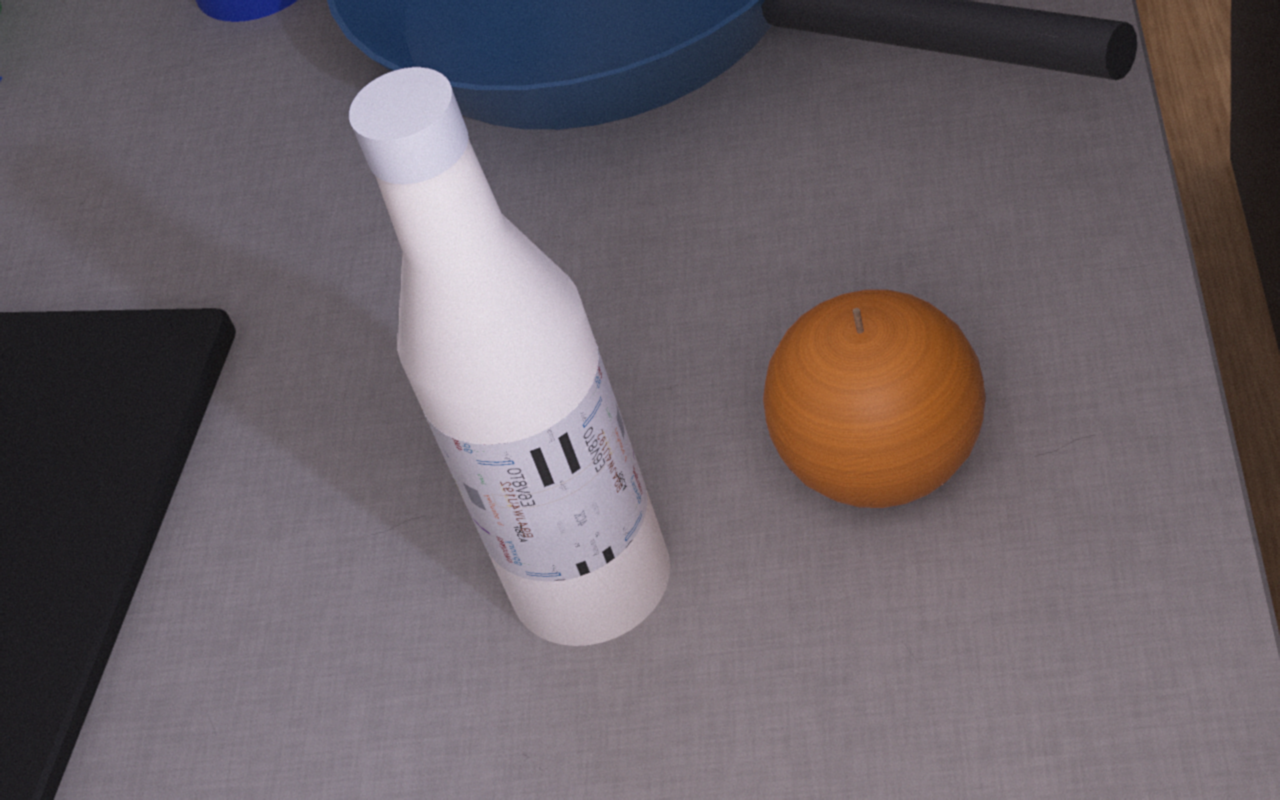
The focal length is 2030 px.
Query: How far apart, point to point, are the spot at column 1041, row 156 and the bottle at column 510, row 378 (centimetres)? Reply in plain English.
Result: About 30.9 cm apart.
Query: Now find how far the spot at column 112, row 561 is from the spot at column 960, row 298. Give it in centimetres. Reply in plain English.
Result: 34.3 cm or so.
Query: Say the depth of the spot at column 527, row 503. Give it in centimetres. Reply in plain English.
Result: Somewhere near 65.8 cm.
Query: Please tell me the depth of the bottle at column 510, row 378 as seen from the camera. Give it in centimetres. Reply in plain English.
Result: Roughly 61.6 cm from the viewpoint.
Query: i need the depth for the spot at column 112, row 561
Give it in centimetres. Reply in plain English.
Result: 77.8 cm or so.
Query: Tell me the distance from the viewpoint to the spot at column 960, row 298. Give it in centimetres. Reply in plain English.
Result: Depth: 78.8 cm.
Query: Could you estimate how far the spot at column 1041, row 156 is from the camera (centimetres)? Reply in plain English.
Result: Looks like 82.9 cm.
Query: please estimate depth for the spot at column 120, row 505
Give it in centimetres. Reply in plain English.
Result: 79.6 cm, roughly.
